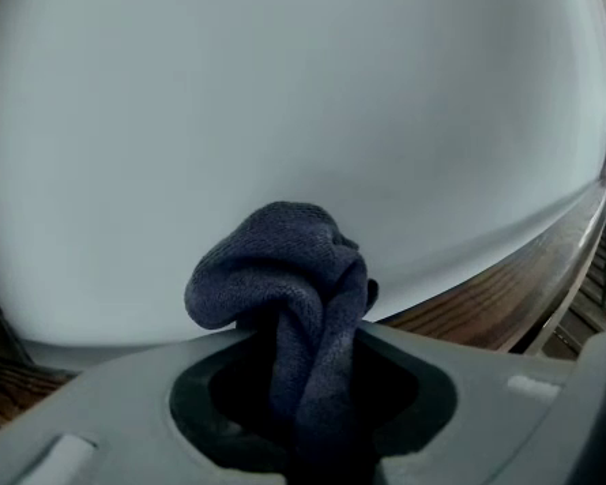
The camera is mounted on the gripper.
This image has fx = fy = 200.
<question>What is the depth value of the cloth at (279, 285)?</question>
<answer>Around 3.6 inches</answer>
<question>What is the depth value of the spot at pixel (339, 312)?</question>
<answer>Around 3.7 inches</answer>
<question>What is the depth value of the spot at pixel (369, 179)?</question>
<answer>Around 4.6 inches</answer>
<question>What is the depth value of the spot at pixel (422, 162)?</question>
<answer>Around 4.7 inches</answer>
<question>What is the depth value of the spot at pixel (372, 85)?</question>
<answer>Around 3.4 inches</answer>
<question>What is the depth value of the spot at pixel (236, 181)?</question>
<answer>Around 3.8 inches</answer>
